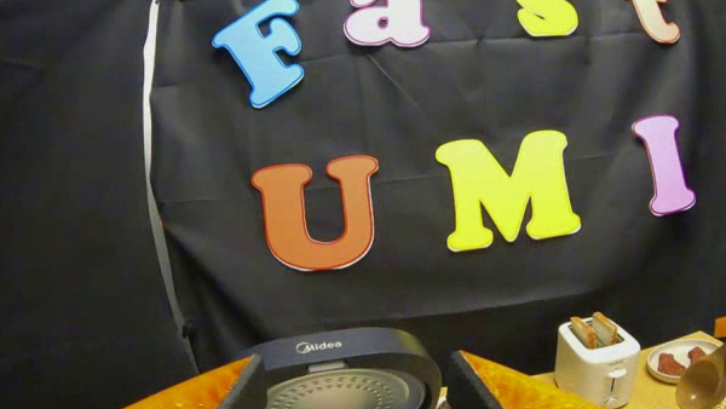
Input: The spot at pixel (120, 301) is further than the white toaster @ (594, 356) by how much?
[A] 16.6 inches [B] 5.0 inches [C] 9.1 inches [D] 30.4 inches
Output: C
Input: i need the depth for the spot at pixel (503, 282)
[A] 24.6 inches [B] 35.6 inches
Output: B
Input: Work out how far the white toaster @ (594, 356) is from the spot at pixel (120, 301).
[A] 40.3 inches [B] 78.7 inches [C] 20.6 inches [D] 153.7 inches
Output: A
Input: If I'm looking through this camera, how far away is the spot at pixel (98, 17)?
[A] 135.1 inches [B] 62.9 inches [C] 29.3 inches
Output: C
